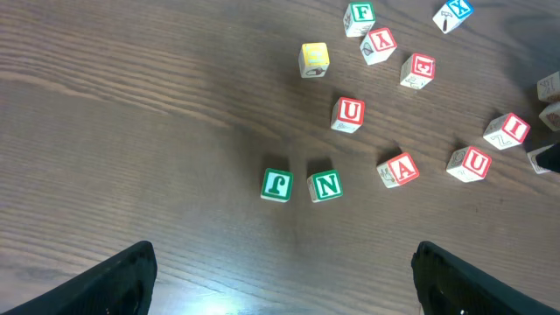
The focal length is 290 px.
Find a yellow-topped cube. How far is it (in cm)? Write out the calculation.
Location: (313, 59)
Opposite edges: (314, 43), (314, 77)
Apparent size = 77 − 43 = 34 px
Real size ≈ 4.0 cm
Distance = focal length × real size ÷ apparent size = 290 × 4.0 ÷ 34 = 34.1 cm
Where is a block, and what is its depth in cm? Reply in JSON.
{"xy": [506, 131], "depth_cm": 34.3}
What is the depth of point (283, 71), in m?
0.367
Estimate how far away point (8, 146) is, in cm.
31.5
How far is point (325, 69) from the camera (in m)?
0.352
